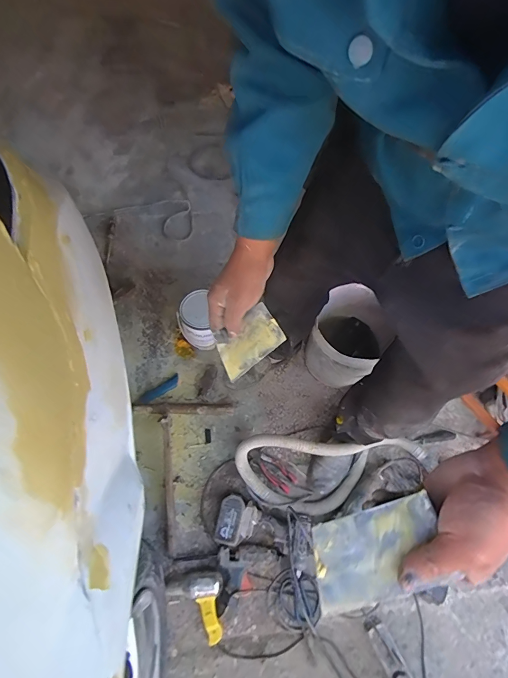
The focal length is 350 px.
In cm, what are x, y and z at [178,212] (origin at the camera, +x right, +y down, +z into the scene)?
(-32.0, -53.7, 148.9)

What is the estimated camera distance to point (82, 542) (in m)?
0.398

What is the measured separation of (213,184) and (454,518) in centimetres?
153.3

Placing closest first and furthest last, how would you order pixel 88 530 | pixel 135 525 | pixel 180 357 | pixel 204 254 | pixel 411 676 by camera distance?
pixel 88 530, pixel 135 525, pixel 411 676, pixel 180 357, pixel 204 254

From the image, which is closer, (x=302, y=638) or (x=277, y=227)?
(x=277, y=227)

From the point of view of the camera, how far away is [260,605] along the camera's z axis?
2.924 feet

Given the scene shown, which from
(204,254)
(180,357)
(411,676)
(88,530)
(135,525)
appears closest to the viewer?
(88,530)

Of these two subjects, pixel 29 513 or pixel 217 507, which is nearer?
pixel 29 513

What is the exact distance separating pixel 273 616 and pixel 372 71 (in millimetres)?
1095

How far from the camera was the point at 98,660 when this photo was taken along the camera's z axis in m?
0.370

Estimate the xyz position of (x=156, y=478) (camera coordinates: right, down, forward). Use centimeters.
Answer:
(-28.2, 40.3, 101.1)

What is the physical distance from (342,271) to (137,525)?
22.12 inches

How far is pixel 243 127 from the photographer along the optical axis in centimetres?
39.1

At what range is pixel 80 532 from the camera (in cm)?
39.9

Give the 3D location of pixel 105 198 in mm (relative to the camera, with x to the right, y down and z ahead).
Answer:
(-651, -617, 1539)

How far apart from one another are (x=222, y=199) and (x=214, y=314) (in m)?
1.146

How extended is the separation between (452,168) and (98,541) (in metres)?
0.529

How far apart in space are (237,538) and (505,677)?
740 millimetres

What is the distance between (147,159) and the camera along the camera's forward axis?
1648mm

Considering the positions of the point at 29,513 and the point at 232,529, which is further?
the point at 232,529

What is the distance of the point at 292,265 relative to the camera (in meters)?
0.689

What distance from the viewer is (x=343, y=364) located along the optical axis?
987 millimetres

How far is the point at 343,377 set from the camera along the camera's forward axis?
3.476 ft
